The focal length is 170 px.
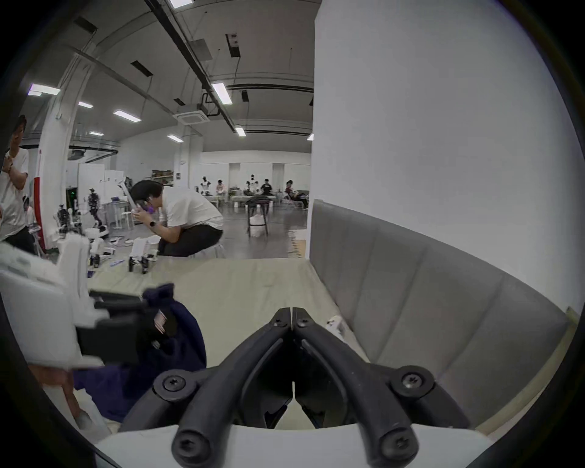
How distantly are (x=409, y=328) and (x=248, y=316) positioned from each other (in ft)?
1.677

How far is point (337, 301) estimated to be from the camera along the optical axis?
0.625 meters

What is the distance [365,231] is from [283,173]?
7807 mm

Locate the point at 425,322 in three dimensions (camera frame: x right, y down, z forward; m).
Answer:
(0.244, 0.162, 0.227)

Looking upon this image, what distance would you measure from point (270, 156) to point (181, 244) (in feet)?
24.255

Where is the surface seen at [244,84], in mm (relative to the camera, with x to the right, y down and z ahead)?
(-1270, -3997, 3360)

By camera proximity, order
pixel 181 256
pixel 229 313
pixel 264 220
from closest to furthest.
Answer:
pixel 229 313
pixel 181 256
pixel 264 220

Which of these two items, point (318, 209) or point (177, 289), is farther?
point (318, 209)

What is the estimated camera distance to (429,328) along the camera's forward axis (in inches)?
8.50

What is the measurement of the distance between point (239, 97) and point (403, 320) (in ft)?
29.783

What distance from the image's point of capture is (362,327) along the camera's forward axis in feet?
1.439

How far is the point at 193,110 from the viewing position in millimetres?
3820

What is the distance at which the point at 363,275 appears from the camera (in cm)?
46.2

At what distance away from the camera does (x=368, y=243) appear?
0.446 m

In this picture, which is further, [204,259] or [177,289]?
[204,259]

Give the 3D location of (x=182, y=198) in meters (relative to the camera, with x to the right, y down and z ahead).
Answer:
(-0.762, -0.252, 1.035)

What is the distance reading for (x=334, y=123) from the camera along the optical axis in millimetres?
850

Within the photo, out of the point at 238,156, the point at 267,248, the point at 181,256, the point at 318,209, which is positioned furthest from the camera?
the point at 238,156

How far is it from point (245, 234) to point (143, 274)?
8.992 feet

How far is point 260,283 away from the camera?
79.2cm

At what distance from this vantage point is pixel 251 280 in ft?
2.665

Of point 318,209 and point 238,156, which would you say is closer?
point 318,209

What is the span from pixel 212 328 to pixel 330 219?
0.625 m
